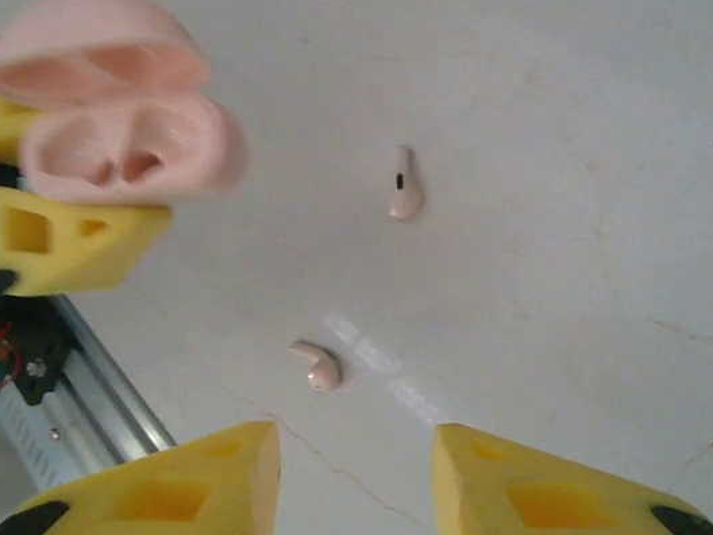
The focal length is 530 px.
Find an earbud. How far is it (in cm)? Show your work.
Pixel: (407, 199)
Endpoints: (407, 146), (407, 219)
Apparent size = 219 - 146 = 73 px
Real size ~ 3.4 cm
Distance = focal length * real size / apparent size = 530 * 3.4 / 73 = 24.7 cm
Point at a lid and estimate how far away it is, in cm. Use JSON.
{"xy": [97, 41], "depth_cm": 9.3}
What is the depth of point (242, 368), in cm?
29.4
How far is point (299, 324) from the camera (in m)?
0.274
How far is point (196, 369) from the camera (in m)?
0.313
